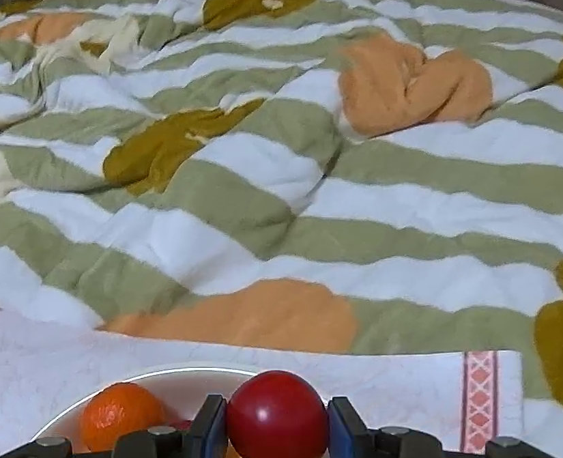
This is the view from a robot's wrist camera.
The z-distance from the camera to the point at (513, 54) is 27.5 inches.
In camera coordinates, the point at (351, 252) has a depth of 20.6 inches.
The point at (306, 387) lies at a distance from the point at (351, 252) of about 15.4 inches.
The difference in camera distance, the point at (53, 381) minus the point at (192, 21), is -25.6 inches.
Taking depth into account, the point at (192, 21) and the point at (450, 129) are 21.3 inches apart.
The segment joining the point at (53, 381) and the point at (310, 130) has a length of 17.2 inches.
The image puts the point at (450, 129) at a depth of 25.1 inches.
